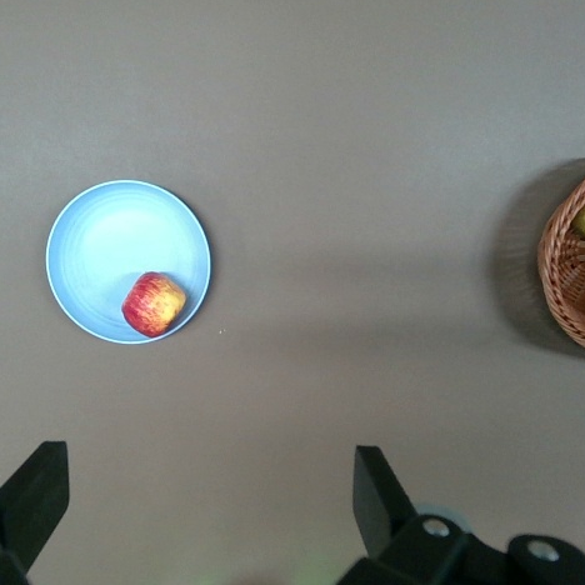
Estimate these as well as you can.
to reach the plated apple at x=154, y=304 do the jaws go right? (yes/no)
no
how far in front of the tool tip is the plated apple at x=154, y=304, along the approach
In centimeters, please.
roughly 38.1 cm
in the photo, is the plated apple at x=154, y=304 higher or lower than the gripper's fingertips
higher
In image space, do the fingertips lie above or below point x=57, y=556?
above
